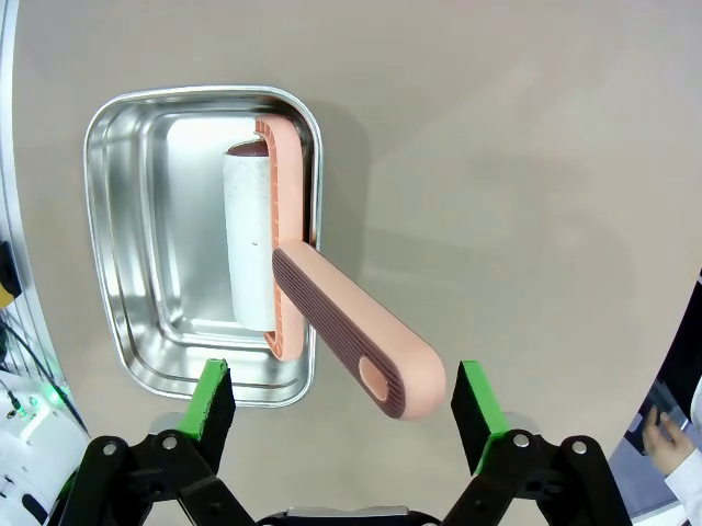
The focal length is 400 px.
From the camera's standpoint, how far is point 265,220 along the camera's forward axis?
0.200 m

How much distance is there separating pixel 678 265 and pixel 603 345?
10.2 centimetres

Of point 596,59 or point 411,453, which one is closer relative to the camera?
point 596,59

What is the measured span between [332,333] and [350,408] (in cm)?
18.9

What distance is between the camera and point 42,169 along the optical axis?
223 mm

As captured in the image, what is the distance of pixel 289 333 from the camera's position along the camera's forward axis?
0.217 meters

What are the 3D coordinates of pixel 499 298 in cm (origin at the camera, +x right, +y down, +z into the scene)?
(10.7, 2.0, 27.4)

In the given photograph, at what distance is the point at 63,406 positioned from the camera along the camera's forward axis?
1.607ft

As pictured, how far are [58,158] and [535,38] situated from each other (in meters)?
0.333

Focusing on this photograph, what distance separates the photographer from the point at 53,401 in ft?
1.596

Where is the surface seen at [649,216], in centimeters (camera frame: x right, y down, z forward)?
(23.5, -4.3, 24.9)

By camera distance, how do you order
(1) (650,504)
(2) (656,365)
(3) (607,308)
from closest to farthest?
(3) (607,308), (2) (656,365), (1) (650,504)

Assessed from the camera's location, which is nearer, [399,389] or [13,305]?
[399,389]

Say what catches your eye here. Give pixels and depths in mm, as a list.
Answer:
- pan (166,252): 252 mm

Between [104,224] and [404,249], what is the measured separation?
185 mm

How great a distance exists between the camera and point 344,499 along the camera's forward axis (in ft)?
1.201

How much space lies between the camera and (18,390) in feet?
1.542

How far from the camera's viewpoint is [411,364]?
0.111 m
